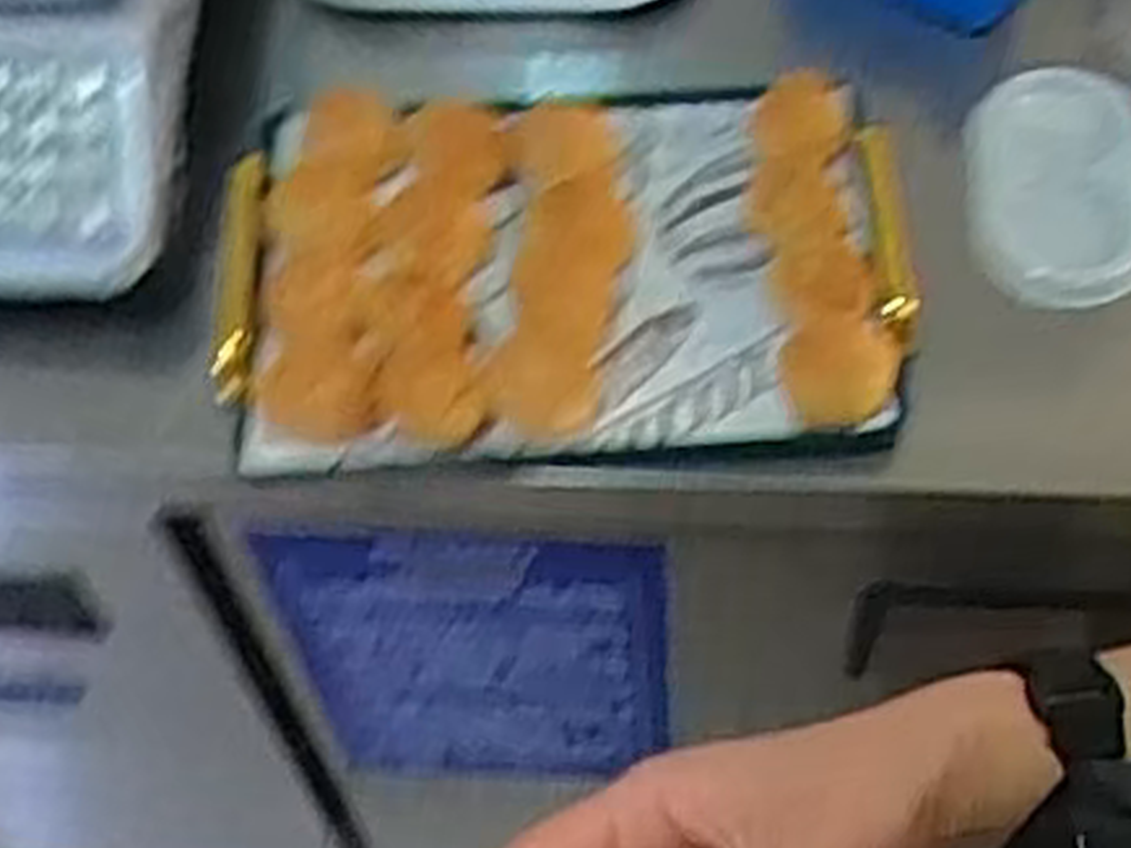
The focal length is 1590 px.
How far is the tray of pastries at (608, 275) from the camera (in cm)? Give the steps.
Edges: (214, 297), (911, 258)
Actual span ≈ 33.0 cm
Span in pixels = √((911 − 214)² + (297 − 258)²) = 698 px
Distance from the camera = focal length × actual span / span in pixels = 1590 × 33.0 / 698 = 75.2 cm
